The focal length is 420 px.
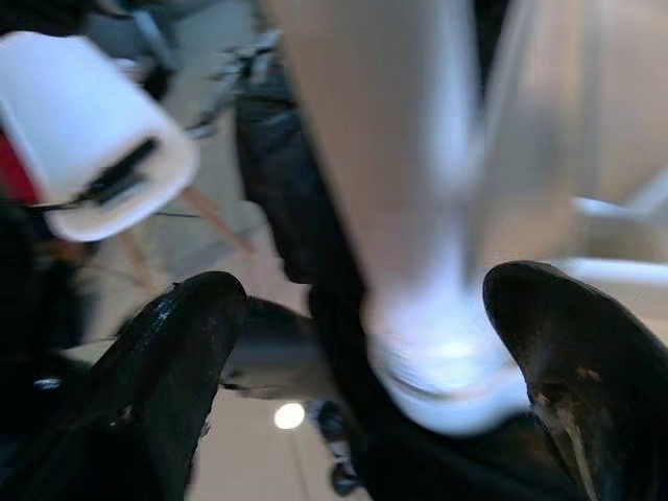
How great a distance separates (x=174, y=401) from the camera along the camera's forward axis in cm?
6.6

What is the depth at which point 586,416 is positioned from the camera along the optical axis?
6.6 cm

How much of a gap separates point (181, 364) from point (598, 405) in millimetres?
66

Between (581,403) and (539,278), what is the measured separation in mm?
27

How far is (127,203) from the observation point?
861 mm

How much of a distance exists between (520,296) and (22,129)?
3.593 feet

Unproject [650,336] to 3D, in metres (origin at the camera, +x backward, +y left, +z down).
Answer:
(-0.067, -0.051, 0.015)

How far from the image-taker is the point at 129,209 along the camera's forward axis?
2.836ft

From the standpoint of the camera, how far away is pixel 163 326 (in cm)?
7.2

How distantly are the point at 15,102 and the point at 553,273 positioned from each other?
3.668ft

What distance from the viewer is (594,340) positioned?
2.70 inches

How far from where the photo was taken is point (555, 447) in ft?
0.250

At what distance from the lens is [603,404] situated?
0.207 ft

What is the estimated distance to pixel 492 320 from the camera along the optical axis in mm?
102

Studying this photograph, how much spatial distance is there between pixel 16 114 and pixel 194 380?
3.554 feet

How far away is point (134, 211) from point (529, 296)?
2.983ft

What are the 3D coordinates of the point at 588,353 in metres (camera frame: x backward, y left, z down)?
(-0.069, -0.042, 0.018)

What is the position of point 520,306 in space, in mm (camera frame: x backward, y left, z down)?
(-87, -39, 13)
